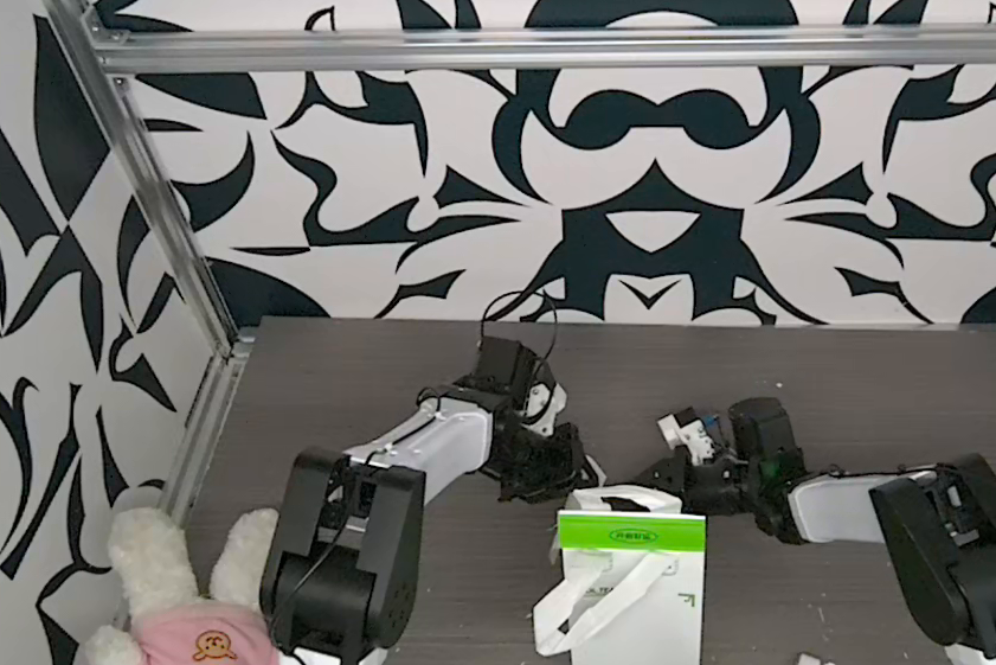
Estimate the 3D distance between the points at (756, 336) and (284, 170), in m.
0.647
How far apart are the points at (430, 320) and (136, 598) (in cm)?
51.8
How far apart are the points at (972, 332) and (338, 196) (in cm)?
86.3
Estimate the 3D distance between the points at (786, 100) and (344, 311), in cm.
65.2
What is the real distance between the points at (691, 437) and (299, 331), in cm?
58.2
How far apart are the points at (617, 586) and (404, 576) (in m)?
0.184
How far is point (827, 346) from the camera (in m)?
1.254
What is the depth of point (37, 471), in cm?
88.4
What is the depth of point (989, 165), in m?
1.083
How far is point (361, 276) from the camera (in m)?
1.196
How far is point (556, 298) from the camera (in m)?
1.234
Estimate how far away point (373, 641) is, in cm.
61.0
